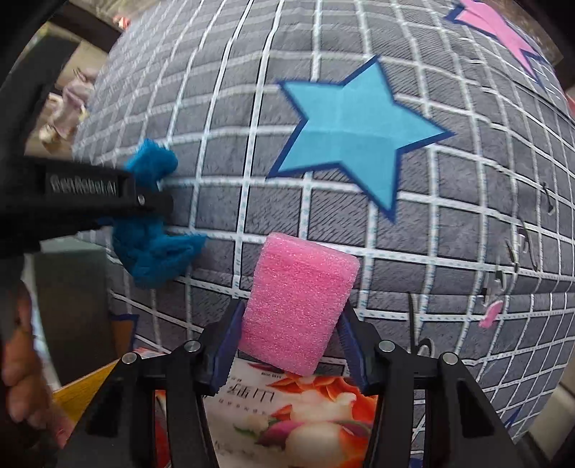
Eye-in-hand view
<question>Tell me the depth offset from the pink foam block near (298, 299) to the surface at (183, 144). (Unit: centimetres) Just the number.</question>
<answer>4.7</answer>
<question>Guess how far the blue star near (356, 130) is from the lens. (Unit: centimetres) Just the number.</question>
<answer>12.5</answer>
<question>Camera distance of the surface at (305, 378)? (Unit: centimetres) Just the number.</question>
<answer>12.9</answer>
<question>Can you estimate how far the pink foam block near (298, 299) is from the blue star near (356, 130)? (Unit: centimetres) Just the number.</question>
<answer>11.0</answer>
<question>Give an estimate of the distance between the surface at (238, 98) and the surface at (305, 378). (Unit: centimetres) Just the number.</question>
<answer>20.6</answer>
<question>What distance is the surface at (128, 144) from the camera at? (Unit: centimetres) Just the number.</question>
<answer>16.2</answer>
